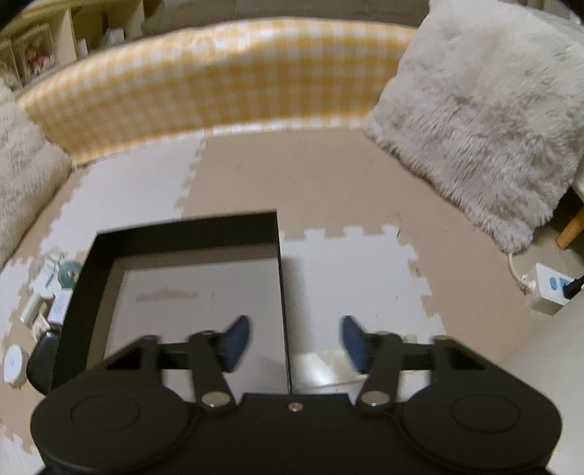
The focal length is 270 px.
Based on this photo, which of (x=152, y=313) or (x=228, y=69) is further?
(x=228, y=69)

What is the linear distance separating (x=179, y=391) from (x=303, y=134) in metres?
0.46

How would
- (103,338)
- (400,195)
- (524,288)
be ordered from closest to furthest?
(103,338) → (524,288) → (400,195)

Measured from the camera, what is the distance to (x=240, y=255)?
0.27 m

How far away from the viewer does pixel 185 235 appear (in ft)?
0.82

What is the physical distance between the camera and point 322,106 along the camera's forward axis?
18.37 inches

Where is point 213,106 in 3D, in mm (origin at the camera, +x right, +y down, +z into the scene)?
(-161, -276, 441)

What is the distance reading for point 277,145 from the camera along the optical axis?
45.3cm

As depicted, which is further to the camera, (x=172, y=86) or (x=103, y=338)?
(x=172, y=86)

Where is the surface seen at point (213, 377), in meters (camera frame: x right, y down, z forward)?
(-0.023, 0.033, 0.065)

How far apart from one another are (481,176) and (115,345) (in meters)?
0.48

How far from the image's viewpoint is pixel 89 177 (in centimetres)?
43.3

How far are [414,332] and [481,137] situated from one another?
0.853 feet

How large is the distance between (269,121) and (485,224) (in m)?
0.42

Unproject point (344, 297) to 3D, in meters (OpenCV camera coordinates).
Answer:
(0.045, 0.044, 0.263)

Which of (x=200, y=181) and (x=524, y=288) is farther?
(x=200, y=181)

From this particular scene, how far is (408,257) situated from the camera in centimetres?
29.4

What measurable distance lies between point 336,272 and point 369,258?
0.144ft

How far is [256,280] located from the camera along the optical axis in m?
0.27

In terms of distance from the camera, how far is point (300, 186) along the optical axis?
0.38m

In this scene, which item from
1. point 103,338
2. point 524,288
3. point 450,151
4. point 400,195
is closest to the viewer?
point 103,338

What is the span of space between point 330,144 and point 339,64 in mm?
151

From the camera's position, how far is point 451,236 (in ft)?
1.03
